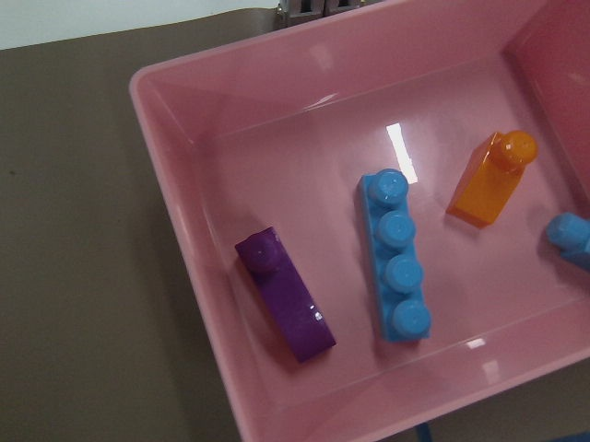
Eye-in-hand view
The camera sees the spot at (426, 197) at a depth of 35 centimeters.
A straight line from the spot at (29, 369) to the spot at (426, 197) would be 34 centimeters long.
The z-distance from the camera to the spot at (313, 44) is 29 centimeters.
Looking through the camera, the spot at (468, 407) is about 32 centimeters away.
